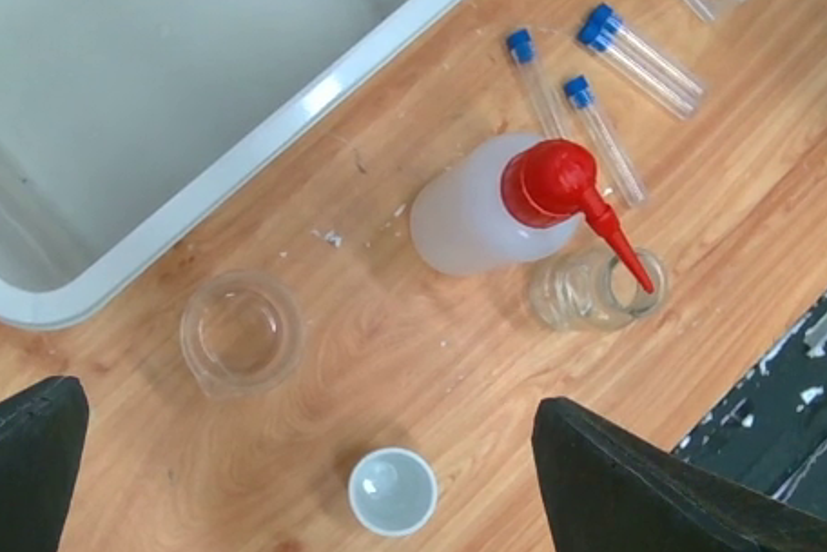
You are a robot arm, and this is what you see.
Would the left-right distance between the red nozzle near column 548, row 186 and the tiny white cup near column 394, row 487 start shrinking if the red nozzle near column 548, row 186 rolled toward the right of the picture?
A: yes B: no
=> B: no
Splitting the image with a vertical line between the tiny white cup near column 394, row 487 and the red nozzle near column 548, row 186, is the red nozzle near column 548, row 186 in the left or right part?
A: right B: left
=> A: right
